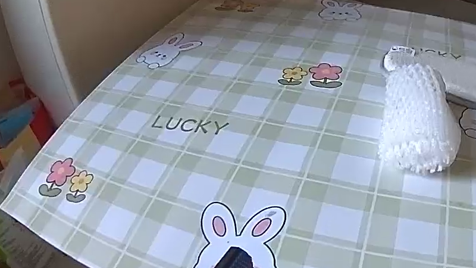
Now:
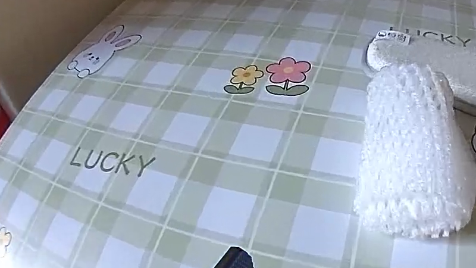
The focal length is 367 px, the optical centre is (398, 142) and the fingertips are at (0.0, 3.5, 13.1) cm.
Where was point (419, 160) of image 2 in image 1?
[422, 117]
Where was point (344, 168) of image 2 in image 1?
[370, 133]
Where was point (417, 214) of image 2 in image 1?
[420, 150]
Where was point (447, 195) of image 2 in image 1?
[440, 137]
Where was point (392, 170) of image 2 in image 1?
[405, 123]
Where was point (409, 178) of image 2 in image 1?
[415, 127]
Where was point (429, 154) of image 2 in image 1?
[429, 114]
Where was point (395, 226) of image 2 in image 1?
[405, 161]
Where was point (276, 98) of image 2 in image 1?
[319, 89]
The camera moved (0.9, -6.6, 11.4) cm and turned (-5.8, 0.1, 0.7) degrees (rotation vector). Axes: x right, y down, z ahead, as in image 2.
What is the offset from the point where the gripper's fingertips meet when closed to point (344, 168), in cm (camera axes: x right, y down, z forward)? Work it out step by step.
In image 1: (370, 133)
Lens distortion: small
Without the rotation = (370, 133) rotated by (5.8, -0.1, -0.7) degrees = (369, 96)
Shift in y = 96 - 168 = -72 px
Pixels from centre = 96 - 142 = -46 px
Depth = (focal length · move down - pixels from centre · move ahead) / shift = (367 · (-6.6) - (-46) · 11.4) / (-72) = (-2422.2 - (-524.4)) / (-72) = -1897.8 / (-72) = 26.4 cm
Right of the camera = (x - centre x) · depth / focal length = (344 - 398) · 26.4 / 367 = -3.9 cm
Down from the camera = (y - centre y) · depth / focal length = (168 - 142) · 26.4 / 367 = 1.9 cm
From the fingertips = (right, down, depth) - fingertips = (-3.9, 1.9, 26.4) - (0.0, 3.5, 13.1) = (-3.9, -1.6, 13.3) cm
Is that point where the fingertips would close? no
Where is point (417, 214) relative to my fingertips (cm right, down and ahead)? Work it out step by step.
In image 1: (420, 150)
Lens distortion: small
Without the rotation = (420, 150) rotated by (5.8, -0.1, -0.7) degrees = (419, 113)
Shift in y = 113 - 214 = -101 px
Pixels from centre = 113 - 142 = -29 px
Depth = (focal length · move down - pixels from centre · move ahead) / shift = (367 · (-6.6) - (-29) · 11.4) / (-101) = (-2422.2 - (-330.6)) / (-101) = -2091.6 / (-101) = 20.7 cm
Right of the camera = (x - centre x) · depth / focal length = (417 - 398) · 20.7 / 367 = 1.1 cm
Down from the camera = (y - centre y) · depth / focal length = (214 - 142) · 20.7 / 367 = 4.1 cm
From the fingertips = (right, down, depth) - fingertips = (1.1, 4.1, 20.7) - (0.0, 3.5, 13.1) = (1.1, 0.6, 7.6) cm
Is that point where the fingertips would close? no
